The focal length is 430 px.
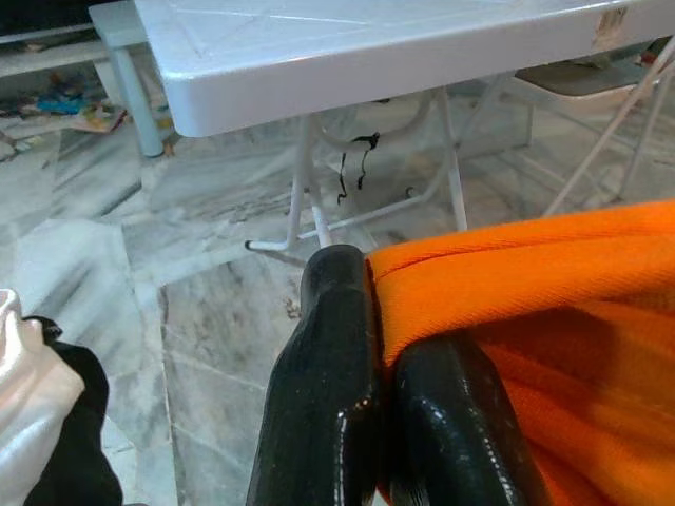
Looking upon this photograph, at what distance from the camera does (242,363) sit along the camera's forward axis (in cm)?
96.0

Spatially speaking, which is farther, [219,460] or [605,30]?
[219,460]

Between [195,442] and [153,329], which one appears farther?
[153,329]

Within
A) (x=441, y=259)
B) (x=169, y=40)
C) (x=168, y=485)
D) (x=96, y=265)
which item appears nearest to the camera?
(x=441, y=259)

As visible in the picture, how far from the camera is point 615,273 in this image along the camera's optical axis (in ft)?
0.218

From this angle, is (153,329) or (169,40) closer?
(169,40)

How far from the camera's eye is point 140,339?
1.020 meters

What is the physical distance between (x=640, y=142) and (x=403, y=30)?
115.8cm

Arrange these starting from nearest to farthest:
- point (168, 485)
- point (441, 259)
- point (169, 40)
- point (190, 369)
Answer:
point (441, 259), point (169, 40), point (168, 485), point (190, 369)

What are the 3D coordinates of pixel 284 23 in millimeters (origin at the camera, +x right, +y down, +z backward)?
(-48, -192, -364)

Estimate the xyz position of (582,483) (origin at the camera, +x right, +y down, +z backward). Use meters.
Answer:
(0.051, 0.049, -0.091)

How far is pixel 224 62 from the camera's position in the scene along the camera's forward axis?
296 millimetres

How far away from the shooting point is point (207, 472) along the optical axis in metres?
0.799

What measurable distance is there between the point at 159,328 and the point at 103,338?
0.133 metres

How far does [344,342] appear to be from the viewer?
0.061m

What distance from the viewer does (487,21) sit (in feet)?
1.116

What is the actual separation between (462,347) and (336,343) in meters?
0.018

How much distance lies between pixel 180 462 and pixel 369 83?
0.796 metres

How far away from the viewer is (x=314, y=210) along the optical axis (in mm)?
841

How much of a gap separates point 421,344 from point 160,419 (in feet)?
3.144

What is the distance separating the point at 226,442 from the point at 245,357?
0.615ft

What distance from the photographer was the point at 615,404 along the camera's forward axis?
0.089 meters

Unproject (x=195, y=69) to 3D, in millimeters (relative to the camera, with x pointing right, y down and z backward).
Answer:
(-98, -122, -289)
